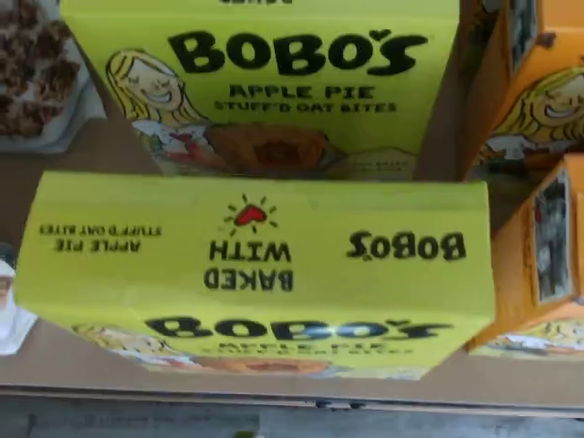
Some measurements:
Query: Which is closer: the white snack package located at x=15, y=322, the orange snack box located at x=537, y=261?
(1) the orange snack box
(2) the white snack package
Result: (1) the orange snack box
